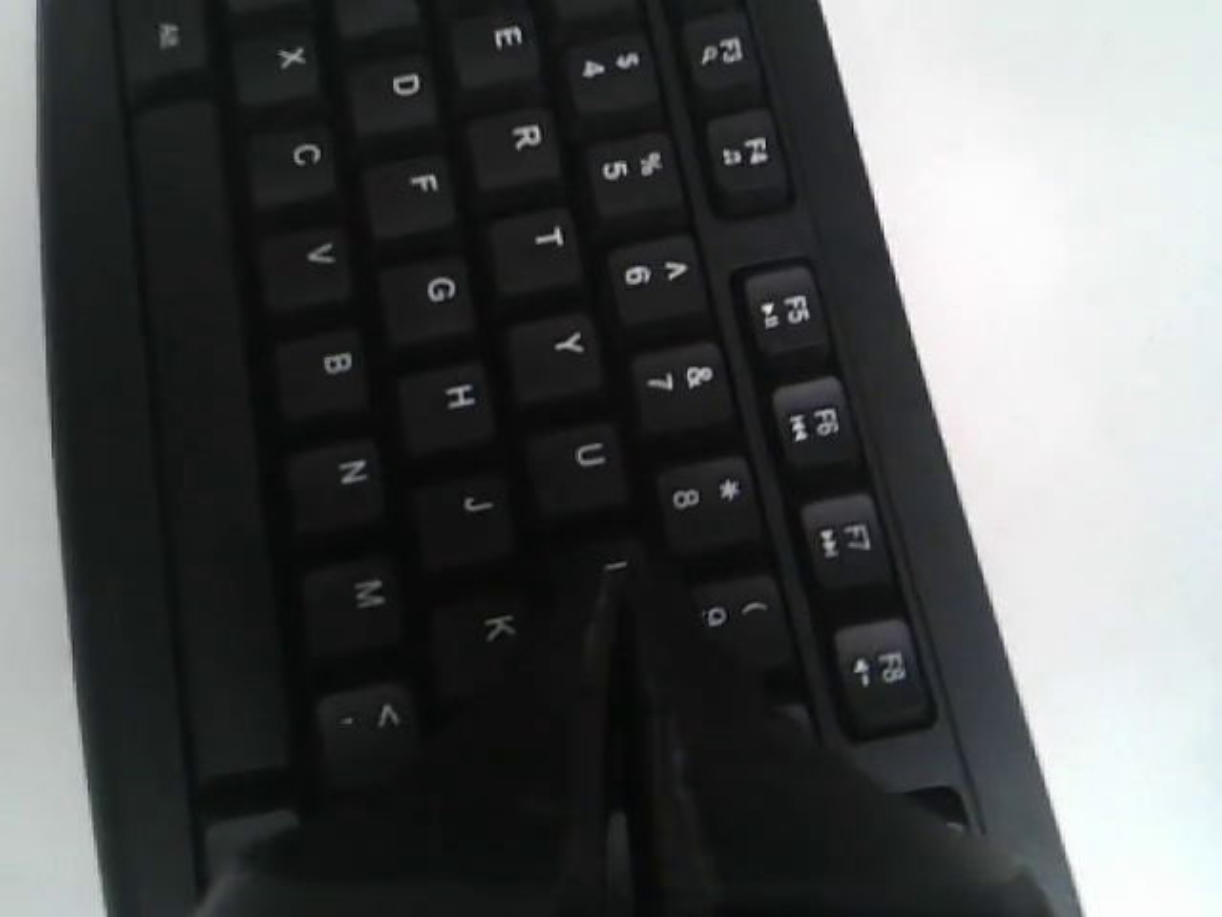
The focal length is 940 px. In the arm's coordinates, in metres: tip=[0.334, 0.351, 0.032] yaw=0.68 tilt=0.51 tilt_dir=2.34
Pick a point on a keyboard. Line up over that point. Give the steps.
Keyboard: pixel (451, 304)
Going straight down, the gripper lands at: (624, 668)
Error right in the image ≈ -0.030 m
Error up in the image ≈ 0.057 m
Image right, in the arm's axes = (cos(yaw), sin(yaw)) = (cos(0.68), sin(0.68)) = (0.778, 0.629)
Image up, in the arm's axes = (-sin(yaw), cos(yaw)) = (-0.629, 0.778)
Move = error right * image right + error up * image up = -0.030 * (0.778, 0.629) + 0.057 * (-0.629, 0.778) = (-0.059, 0.025) m
Target = tip + move = (0.334, 0.351) + (-0.059, 0.025) = (0.275, 0.376) m
Length of the move = sqrt((-0.059)^2 + 0.025^2) = 0.064 m
Lined up before the move (within 0.02 m)? 0.064 >= 0.02, so no
